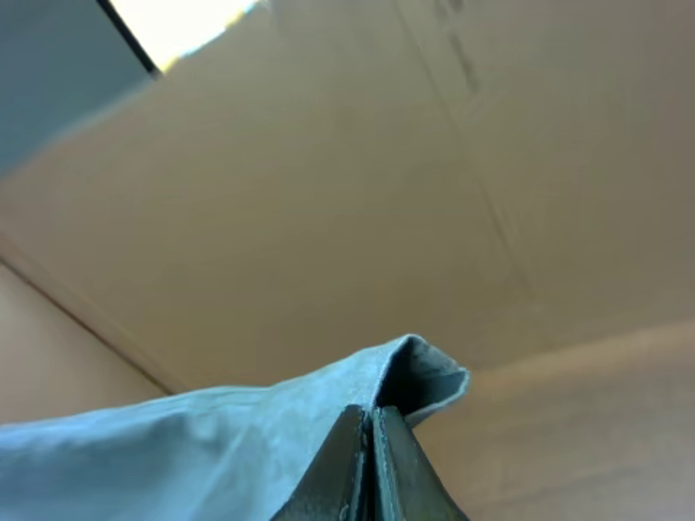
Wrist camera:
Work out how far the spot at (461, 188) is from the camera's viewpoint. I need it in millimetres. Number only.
718
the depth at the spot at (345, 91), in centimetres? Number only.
66.9
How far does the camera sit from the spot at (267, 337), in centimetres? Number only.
101.0
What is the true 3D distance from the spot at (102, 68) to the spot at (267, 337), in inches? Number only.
59.7
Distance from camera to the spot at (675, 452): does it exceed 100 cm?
no
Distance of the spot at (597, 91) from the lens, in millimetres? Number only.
597
